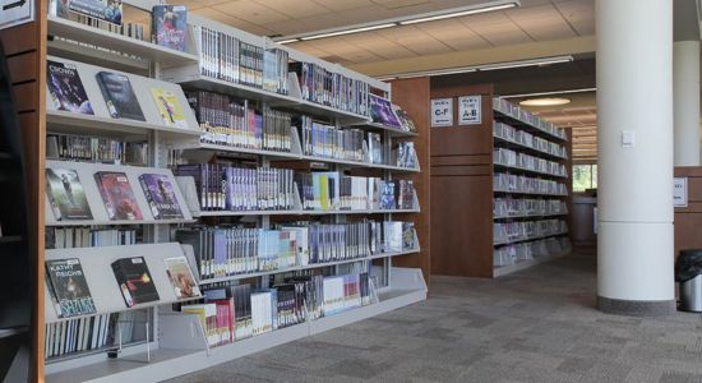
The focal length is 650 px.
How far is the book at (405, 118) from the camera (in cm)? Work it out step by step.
Edge pixels: (390, 104), (415, 132)
Actual size ~ 35.7 cm
Size in the image = sqrt((415 - 390)**2 + (132 - 104)**2) = 38 px
Distance = focal length * actual size / size in the image = 650 * 35.7 / 38 = 610.7 cm
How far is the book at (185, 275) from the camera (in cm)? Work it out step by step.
Edge pixels: (173, 257), (190, 298)
Actual size ~ 23.5 cm
Size in the image = sqrt((190 - 173)**2 + (298 - 257)**2) = 44 px
Distance = focal length * actual size / size in the image = 650 * 23.5 / 44 = 347.2 cm
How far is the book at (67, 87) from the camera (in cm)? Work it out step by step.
Edge pixels: (48, 60), (93, 114)
Actual size ~ 32.6 cm
Size in the image = sqrt((93 - 48)**2 + (114 - 60)**2) = 70 px
Distance = focal length * actual size / size in the image = 650 * 32.6 / 70 = 302.7 cm
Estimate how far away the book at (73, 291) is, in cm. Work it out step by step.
Edge pixels: (61, 258), (77, 316)
Actual size ~ 26.5 cm
Size in the image = sqrt((77 - 61)**2 + (316 - 258)**2) = 60 px
Distance = focal length * actual size / size in the image = 650 * 26.5 / 60 = 287.1 cm
